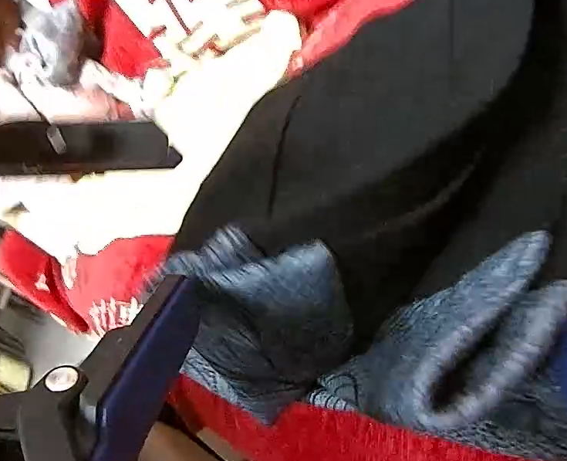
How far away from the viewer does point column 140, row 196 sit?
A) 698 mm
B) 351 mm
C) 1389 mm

A

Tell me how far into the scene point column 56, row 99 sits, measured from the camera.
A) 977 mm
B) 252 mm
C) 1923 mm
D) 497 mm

A

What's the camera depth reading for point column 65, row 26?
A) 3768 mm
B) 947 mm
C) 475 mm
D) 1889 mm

B

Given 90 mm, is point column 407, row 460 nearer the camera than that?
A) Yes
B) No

B

